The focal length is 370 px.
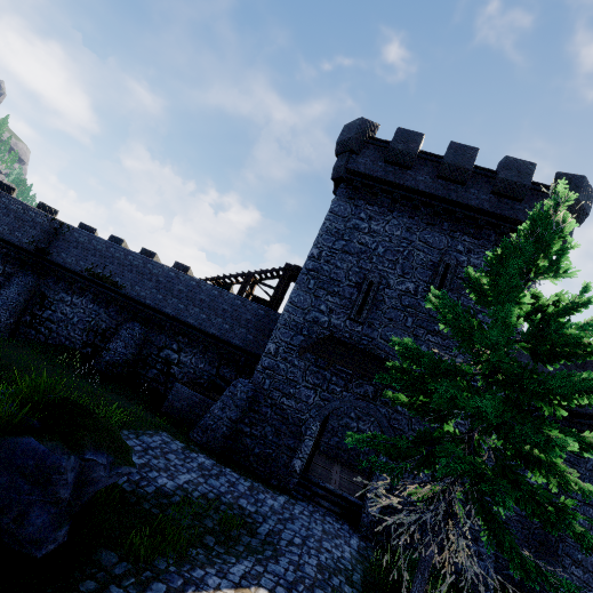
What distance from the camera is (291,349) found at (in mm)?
16514

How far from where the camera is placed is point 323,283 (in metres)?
17.1

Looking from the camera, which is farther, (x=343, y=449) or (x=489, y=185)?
(x=343, y=449)

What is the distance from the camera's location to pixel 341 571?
32.7 feet

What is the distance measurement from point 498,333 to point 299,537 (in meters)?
8.34

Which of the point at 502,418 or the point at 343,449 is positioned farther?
the point at 343,449

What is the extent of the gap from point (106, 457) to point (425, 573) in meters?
6.49

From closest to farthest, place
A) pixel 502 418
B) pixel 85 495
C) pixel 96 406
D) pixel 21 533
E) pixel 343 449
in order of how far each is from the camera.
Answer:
pixel 21 533
pixel 502 418
pixel 85 495
pixel 96 406
pixel 343 449

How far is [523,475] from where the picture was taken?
23.3 ft

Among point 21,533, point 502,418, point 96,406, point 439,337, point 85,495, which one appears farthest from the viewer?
point 439,337

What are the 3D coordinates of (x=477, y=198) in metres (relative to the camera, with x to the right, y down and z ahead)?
(8.27, -4.52, 16.60)

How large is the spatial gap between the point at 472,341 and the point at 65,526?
8.64 meters

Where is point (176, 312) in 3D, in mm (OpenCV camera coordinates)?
(-6872, 881, 21010)

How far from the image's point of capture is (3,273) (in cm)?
2264

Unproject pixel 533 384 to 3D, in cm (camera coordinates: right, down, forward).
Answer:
(422, 156, 661)

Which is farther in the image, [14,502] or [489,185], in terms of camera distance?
[489,185]

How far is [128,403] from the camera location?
16.2 meters

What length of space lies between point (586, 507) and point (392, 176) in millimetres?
15716

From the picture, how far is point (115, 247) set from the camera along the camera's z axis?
22.6 m

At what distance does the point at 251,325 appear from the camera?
2024 cm

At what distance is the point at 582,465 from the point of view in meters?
15.7

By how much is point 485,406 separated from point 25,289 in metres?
25.9

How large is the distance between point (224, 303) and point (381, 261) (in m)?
9.10
